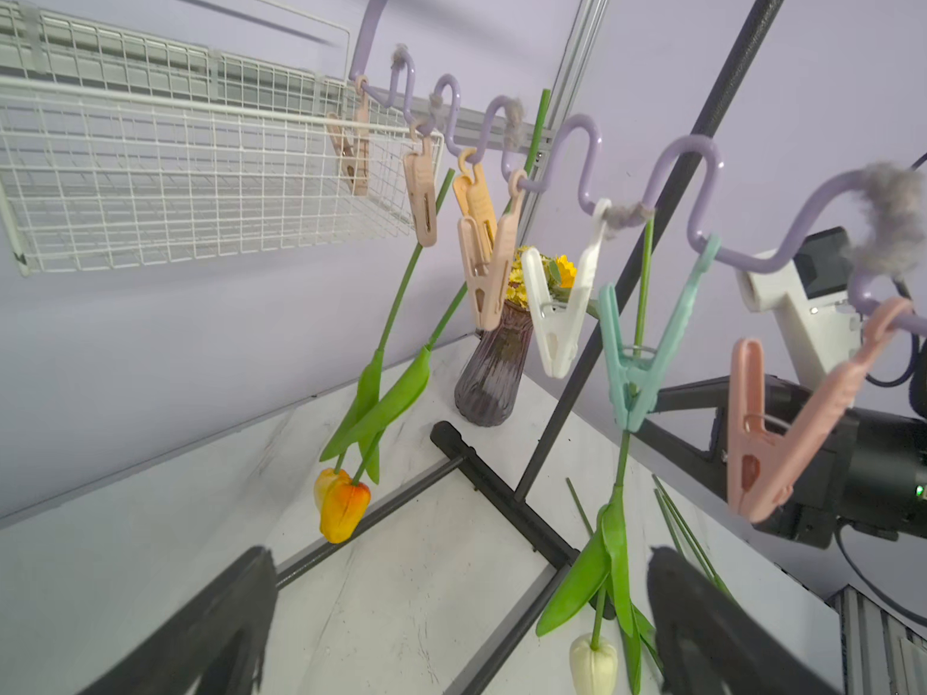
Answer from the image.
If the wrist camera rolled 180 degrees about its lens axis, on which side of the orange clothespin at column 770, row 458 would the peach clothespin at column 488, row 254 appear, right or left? right
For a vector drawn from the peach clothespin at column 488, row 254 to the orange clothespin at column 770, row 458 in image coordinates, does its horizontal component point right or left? right
